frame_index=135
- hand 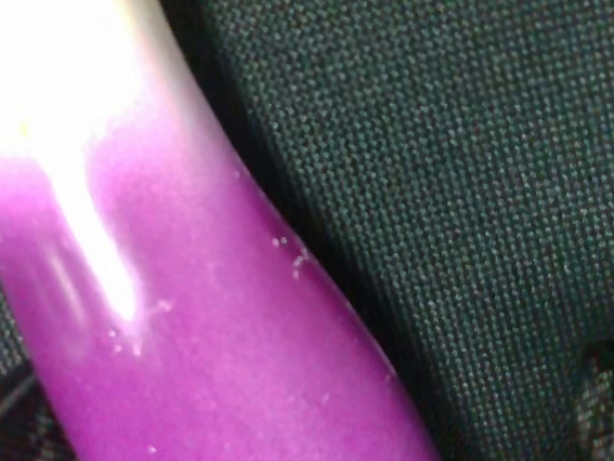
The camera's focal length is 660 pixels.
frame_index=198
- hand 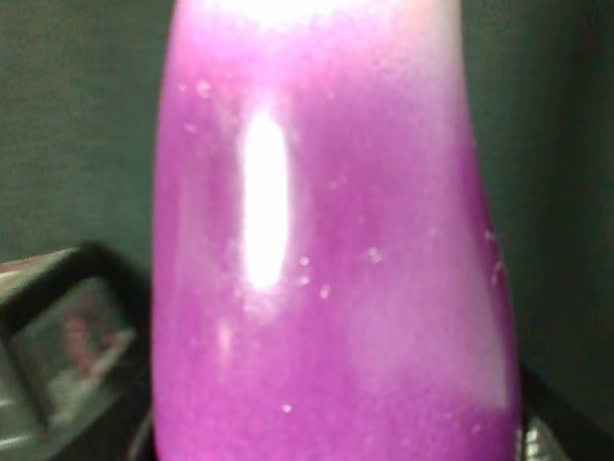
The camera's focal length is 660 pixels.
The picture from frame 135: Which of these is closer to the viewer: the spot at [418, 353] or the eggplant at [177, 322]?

eggplant at [177, 322]

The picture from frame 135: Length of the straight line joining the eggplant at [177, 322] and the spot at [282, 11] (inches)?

2.5

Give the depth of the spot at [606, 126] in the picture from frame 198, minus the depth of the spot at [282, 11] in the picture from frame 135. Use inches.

4.3

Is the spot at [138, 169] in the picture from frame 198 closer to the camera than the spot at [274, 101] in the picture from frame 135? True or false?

False

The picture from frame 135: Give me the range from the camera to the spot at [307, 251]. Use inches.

4.1

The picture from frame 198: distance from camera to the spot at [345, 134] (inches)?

2.9

